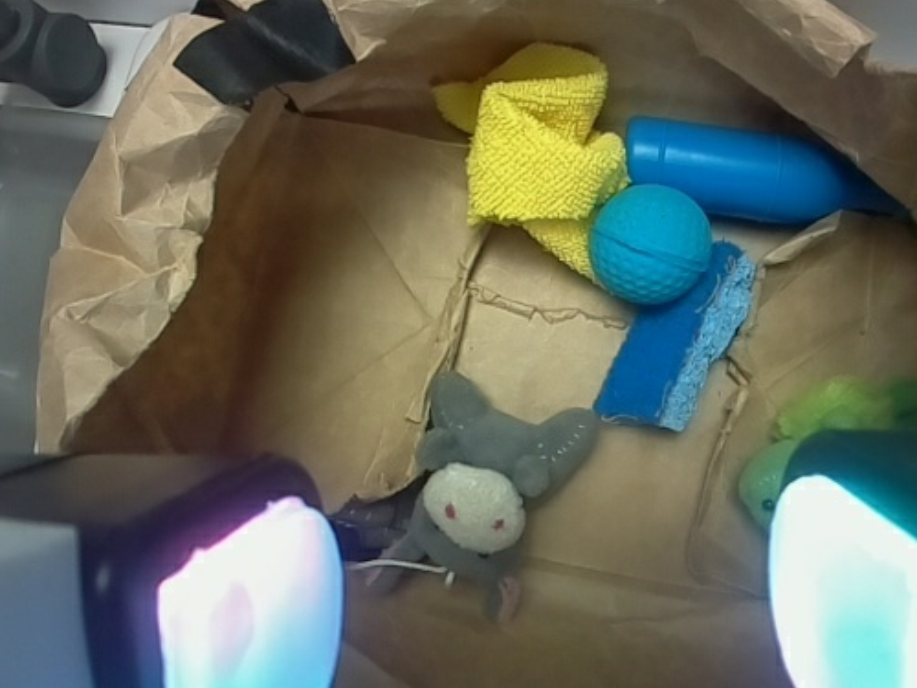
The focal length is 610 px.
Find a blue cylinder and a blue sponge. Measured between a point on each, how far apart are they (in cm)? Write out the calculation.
Blue cylinder: pixel (749, 173), depth ≈ 21.2 cm
Blue sponge: pixel (677, 355), depth ≈ 20.2 cm
Difference across the image ≈ 6.9 cm
Depth difference = 21.2 − 20.2 = 1.0 cm
Total distance = √(difference across the image² + depth difference²) = √(6.9² + 1.0²) = 7.0 cm
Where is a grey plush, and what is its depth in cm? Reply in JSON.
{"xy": [474, 501], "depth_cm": 18.2}
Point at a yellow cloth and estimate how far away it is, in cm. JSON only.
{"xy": [538, 151], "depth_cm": 18.5}
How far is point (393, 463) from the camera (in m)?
0.216
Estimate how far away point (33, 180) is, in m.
0.335
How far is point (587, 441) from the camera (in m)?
0.206
